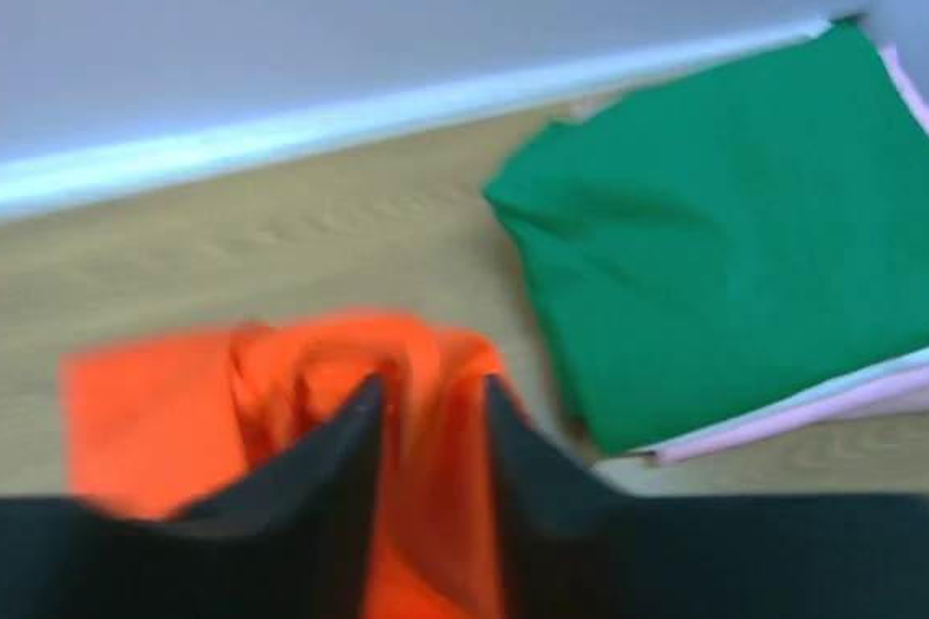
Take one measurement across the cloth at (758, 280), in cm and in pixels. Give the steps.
Real span ≈ 18.9 cm
Opposite edges: (691, 75), (796, 395)
Apparent span = √((796 - 691)² + (395 - 75)²) = 337 px
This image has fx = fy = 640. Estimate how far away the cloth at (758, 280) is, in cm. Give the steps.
Distance from the camera = focal length · real span / apparent span = 640 · 18.9 / 337 = 35.9 cm
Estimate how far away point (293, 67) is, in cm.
44.0
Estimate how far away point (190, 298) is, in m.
0.44
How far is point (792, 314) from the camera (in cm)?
33.5
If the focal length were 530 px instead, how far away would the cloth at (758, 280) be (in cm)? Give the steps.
Distance from the camera = focal length · real span / apparent span = 530 · 18.9 / 337 = 29.7 cm
